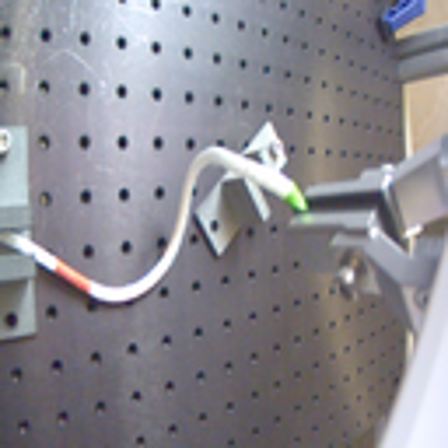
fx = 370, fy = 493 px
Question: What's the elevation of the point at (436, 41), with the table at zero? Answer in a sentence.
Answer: It's 5.1 cm up.

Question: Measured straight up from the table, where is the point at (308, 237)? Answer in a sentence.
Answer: Its height is 13.4 cm.

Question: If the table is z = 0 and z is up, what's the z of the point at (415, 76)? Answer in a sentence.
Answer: Its height is 1.5 cm.

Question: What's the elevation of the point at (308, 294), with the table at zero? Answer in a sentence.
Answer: Its height is 0.0 cm.

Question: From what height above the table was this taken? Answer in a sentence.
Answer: It's 21.8 cm up.

